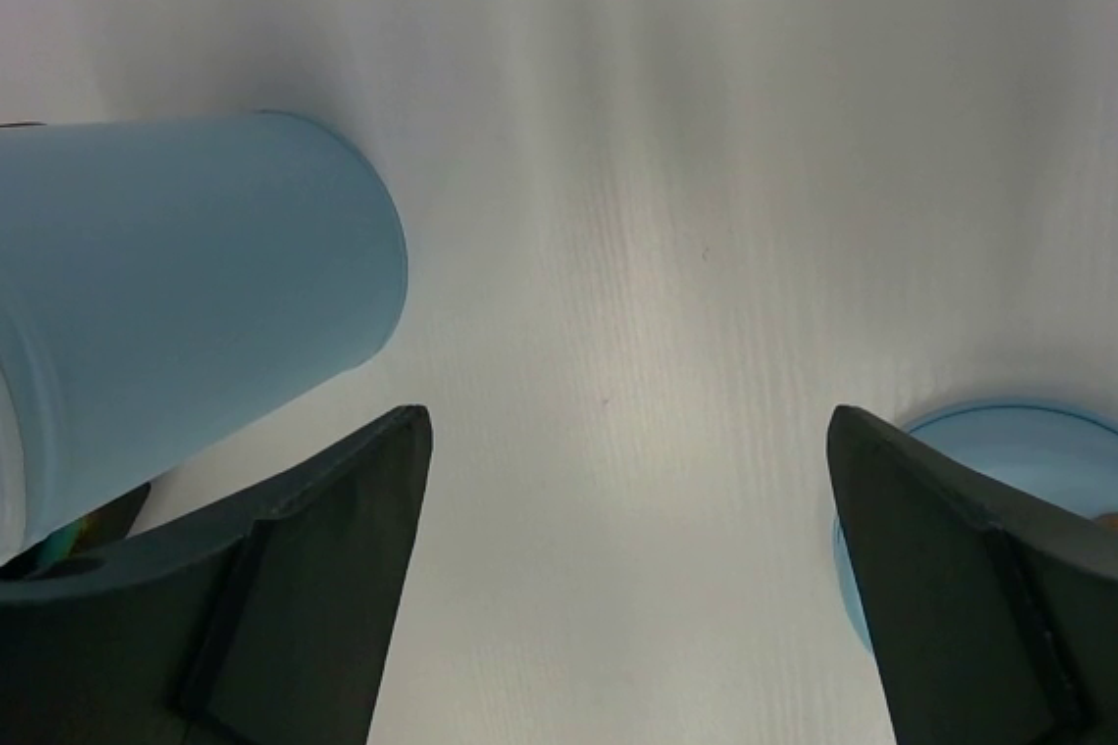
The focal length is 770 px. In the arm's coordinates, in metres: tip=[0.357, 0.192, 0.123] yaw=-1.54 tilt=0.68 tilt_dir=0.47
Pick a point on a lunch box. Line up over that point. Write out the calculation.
Lunch box: pixel (177, 295)
Spot straight below the gripper: (742, 298)
Error right in the picture ≈ -0.125 m
Error up in the picture ≈ 0.015 m
Picture right, in the arm's axes = (cos(yaw), sin(yaw)) = (cos(-1.54), sin(-1.54)) = (0.031, -1.000)
Picture up, in the arm's axes = (-sin(yaw), cos(yaw)) = (1.000, 0.031)
Move = error right * picture right + error up * picture up = -0.125 * (0.031, -1.000) + 0.015 * (1.000, 0.031) = (0.011, 0.125) m
Goal = tip + move = (0.357, 0.192) + (0.011, 0.125) = (0.368, 0.317) m
Distance to move = sqrt(0.011^2 + 0.125^2) = 0.125 m
Lined up before moving (within 0.02 m)? 0.125 >= 0.02, so no
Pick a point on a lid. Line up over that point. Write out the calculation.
Lid: pixel (1040, 471)
Spot straight below the gripper: (742, 298)
Error right in the picture ≈ 0.092 m
Error up in the picture ≈ -0.041 m
Picture right, in the arm's axes = (cos(yaw), sin(yaw)) = (cos(-1.54), sin(-1.54)) = (0.031, -1.000)
Picture up, in the arm's axes = (-sin(yaw), cos(yaw)) = (1.000, 0.031)
Move = error right * picture right + error up * picture up = 0.092 * (0.031, -1.000) + (-0.041) * (1.000, 0.031) = (-0.038, -0.093) m
Goal = tip + move = (0.357, 0.192) + (-0.038, -0.093) = (0.319, 0.099) m
Distance to move = sqrt((-0.038)^2 + (-0.093)^2) = 0.100 m
Lined up before moving (within 0.02 m)? 0.100 >= 0.02, so no
